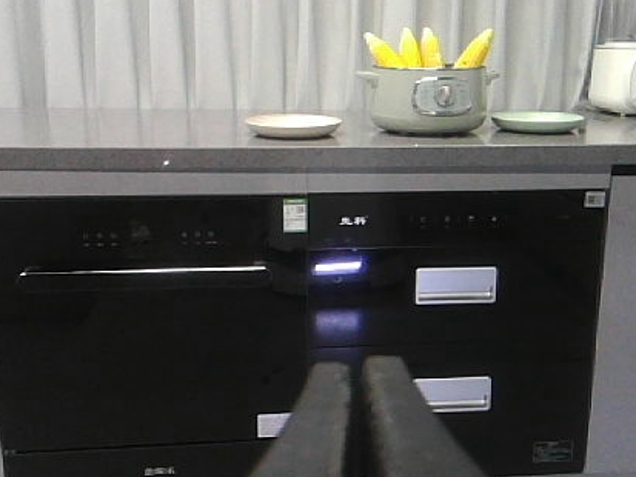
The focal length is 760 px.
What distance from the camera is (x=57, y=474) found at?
5.007 feet

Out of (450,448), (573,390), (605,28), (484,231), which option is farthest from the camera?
(605,28)

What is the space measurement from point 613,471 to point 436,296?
0.58 metres

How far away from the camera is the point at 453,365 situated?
153.6 cm

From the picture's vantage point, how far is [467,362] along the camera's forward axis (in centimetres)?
153.6

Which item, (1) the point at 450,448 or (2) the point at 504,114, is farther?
(2) the point at 504,114

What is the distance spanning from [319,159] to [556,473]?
85.3cm

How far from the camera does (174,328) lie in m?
1.46

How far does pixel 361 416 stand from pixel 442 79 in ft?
4.60

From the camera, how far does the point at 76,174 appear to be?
4.502 feet

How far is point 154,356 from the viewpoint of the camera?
1.47 meters

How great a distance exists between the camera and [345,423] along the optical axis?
0.10m

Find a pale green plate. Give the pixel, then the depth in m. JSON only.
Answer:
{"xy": [539, 120], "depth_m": 1.619}

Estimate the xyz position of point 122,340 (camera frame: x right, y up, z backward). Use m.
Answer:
(-0.364, -0.191, -1.458)

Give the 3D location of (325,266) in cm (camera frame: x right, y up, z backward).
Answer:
(1.6, -5.5, -145.6)

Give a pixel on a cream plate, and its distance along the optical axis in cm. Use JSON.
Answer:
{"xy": [291, 123], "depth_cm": 157.5}

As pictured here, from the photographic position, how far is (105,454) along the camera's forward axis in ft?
5.00

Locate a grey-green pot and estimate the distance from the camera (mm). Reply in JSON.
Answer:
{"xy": [428, 99], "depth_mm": 1456}

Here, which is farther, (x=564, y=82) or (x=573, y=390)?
(x=564, y=82)

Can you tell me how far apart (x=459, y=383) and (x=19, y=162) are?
3.064 ft
